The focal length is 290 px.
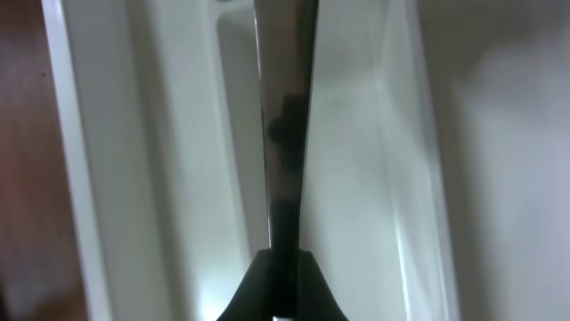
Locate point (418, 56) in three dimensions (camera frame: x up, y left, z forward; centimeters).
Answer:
(6.5, -8.6, 18.3)

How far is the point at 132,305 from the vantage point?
0.715 ft

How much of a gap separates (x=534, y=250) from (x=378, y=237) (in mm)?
90

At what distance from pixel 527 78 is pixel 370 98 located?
90 millimetres

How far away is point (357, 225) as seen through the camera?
0.198 m

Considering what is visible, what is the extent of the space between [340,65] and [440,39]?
62 mm

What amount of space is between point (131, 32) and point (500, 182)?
0.282 metres

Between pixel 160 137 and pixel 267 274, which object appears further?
pixel 160 137

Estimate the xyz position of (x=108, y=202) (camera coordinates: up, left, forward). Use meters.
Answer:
(-0.031, 0.126, 0.208)

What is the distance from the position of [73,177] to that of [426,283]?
0.830ft

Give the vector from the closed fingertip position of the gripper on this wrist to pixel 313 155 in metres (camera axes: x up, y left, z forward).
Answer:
(0.038, -0.022, 0.108)

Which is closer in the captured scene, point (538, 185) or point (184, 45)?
point (538, 185)

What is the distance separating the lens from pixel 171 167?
22.8 cm

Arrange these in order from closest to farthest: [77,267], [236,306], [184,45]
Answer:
1. [236,306]
2. [184,45]
3. [77,267]

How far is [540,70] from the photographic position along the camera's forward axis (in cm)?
16.9

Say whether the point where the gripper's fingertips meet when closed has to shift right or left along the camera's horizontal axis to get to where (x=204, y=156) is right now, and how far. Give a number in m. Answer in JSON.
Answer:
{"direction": "left", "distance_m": 0.059}

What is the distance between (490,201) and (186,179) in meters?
0.209

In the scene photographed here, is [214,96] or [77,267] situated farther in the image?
[77,267]

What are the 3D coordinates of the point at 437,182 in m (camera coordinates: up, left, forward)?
(-0.015, -0.099, 0.183)

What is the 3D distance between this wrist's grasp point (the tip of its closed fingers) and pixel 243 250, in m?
0.131

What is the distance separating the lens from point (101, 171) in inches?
8.08

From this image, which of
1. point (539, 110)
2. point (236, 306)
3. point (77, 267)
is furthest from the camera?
point (77, 267)

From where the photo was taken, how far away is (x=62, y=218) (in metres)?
0.252

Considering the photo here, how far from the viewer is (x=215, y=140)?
0.717ft

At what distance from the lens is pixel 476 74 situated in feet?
0.576

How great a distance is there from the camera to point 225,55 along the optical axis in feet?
0.684

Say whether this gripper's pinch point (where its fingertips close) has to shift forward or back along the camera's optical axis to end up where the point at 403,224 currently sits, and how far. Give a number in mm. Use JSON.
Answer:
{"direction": "forward", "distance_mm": 95}
